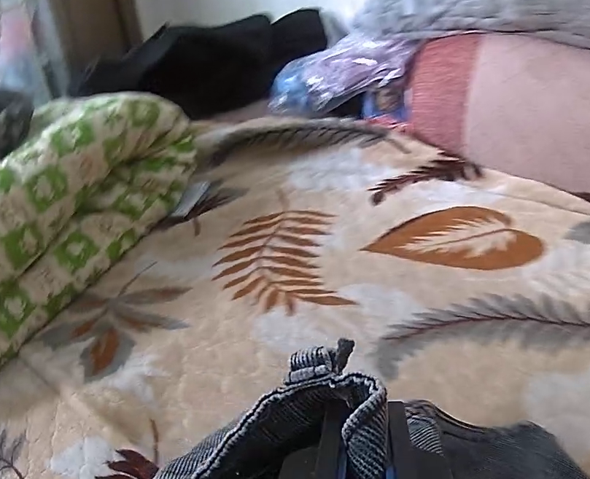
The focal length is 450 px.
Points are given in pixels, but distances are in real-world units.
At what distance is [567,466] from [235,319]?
28.1cm

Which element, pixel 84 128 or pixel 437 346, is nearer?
pixel 437 346

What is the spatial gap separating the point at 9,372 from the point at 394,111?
1.887ft

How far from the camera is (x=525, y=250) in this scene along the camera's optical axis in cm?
39.6

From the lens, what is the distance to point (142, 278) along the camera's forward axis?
446 millimetres

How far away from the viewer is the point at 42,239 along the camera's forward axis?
1.308 feet

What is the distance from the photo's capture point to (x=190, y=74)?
2.149ft

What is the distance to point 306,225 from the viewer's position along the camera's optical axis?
47.8 centimetres

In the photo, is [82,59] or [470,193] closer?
[470,193]

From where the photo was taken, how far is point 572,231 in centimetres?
40.8

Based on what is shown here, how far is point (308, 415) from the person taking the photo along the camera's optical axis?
0.111 metres

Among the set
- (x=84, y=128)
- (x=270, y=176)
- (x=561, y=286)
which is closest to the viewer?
(x=561, y=286)

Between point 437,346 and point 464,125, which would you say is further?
point 464,125

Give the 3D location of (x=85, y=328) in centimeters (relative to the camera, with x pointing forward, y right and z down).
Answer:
(39.6, -20.5, 7.9)

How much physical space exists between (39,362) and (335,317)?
28.3 cm

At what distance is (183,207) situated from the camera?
0.533 metres

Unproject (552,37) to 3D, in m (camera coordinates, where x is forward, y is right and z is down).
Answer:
(0.432, 0.293, -0.253)

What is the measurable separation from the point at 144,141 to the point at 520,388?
45.0cm

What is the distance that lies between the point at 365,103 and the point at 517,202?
0.890 feet

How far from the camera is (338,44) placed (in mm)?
655

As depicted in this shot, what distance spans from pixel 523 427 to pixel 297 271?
0.808 ft

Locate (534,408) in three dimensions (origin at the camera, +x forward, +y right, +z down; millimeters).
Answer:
(262, 164, 115)

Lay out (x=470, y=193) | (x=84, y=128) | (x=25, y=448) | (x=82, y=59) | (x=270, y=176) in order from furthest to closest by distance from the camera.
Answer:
(x=82, y=59) → (x=270, y=176) → (x=470, y=193) → (x=84, y=128) → (x=25, y=448)
